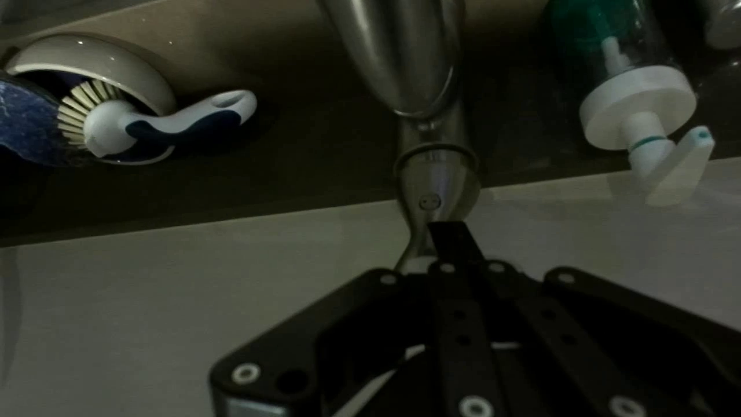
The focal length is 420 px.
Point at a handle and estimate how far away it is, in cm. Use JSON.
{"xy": [217, 114], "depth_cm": 35.2}
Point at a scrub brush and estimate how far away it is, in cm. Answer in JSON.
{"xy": [101, 125], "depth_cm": 34.7}
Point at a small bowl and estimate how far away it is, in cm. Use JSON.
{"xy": [81, 55], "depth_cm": 32.4}
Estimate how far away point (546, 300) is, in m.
0.103
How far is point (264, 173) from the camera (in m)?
0.400
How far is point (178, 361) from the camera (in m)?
0.352
